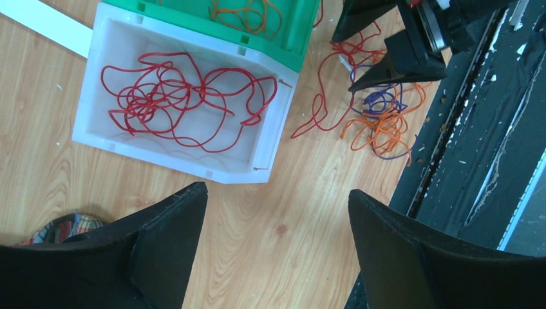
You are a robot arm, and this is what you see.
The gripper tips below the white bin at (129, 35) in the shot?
Yes.
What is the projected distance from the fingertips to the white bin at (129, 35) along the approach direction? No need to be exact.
Ignoring sideways offset, the white bin at (129, 35) is ahead of the fingertips along the gripper's pointing direction by 16 centimeters.
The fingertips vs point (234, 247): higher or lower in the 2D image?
In the 2D image, the fingertips appear higher than point (234, 247).
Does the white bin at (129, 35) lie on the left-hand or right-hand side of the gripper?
With respect to the fingers, the white bin at (129, 35) is located on the left.
